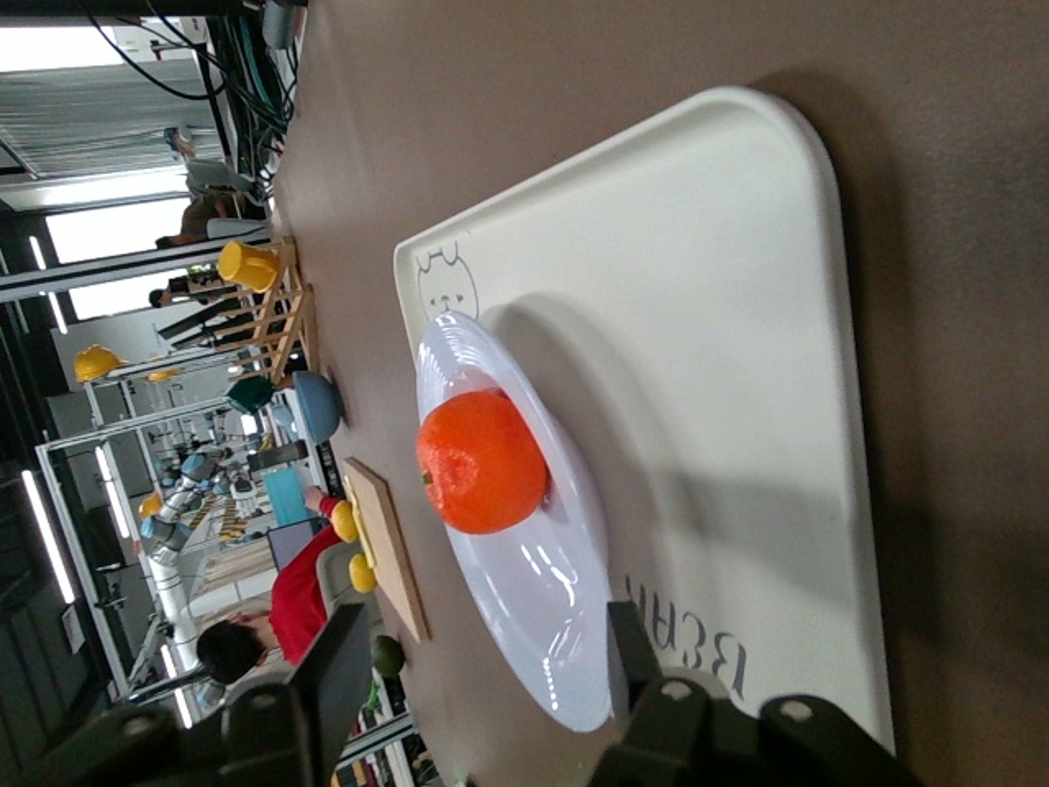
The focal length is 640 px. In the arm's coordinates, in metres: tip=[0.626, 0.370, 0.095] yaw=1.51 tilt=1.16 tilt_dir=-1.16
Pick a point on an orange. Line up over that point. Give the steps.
Orange: at (479, 461)
Spot straight below the gripper: (760, 513)
Error right in the image ≈ -0.122 m
Error up in the image ≈ -0.046 m (measured parallel to the ground, though from here the point appears above the landing spot)
Image right, in the arm's axes = (cos(yaw), sin(yaw)) = (cos(1.51), sin(1.51)) = (0.061, 0.998)
Image up, in the arm's axes = (-sin(yaw), cos(yaw)) = (-0.998, 0.061)
Move = error right × image right + error up × image up = -0.122 × (0.061, 0.998) + (-0.046) × (-0.998, 0.061) = (0.038, -0.125) m
Target = tip + move = (0.626, 0.370) + (0.038, -0.125) = (0.664, 0.245) m
Length of the move = √(0.038² + (-0.125)²) = 0.131 m
Already lined up (within 0.02 m)? 0.131 ≥ 0.02, so no
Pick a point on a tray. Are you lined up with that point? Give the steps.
Tray: at (722, 313)
Spot straight below the gripper: (760, 513)
Error right in the image ≈ -0.029 m
Error up in the image ≈ 0.057 m
Image right, in the arm's axes = (cos(yaw), sin(yaw)) = (cos(1.51), sin(1.51)) = (0.061, 0.998)
Image up, in the arm's axes = (-sin(yaw), cos(yaw)) = (-0.998, 0.061)
Move = error right × image right + error up × image up = -0.029 × (0.061, 0.998) + 0.057 × (-0.998, 0.061) = (-0.059, -0.025) m
Target = tip + move = (0.626, 0.370) + (-0.059, -0.025) = (0.567, 0.345) m
Length of the move = √((-0.059)² + (-0.025)²) = 0.064 m
Lined up (within 0.02 m)? 0.064 ≥ 0.02, so no
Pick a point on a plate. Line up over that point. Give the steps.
Plate: at (549, 630)
Spot straight below the gripper: (760, 513)
Error right in the image ≈ -0.096 m
Error up in the image ≈ -0.150 m
Image right, in the arm's axes = (cos(yaw), sin(yaw)) = (cos(1.51), sin(1.51)) = (0.061, 0.998)
Image up, in the arm's axes = (-sin(yaw), cos(yaw)) = (-0.998, 0.061)
Move = error right × image right + error up × image up = -0.096 × (0.061, 0.998) + (-0.150) × (-0.998, 0.061) = (0.144, -0.105) m
Target = tip + move = (0.626, 0.370) + (0.144, -0.105) = (0.770, 0.265) m
Length of the move = √(0.144² + (-0.105)²) = 0.178 m
Already lined up (within 0.02 m)? 0.178 ≥ 0.02, so no
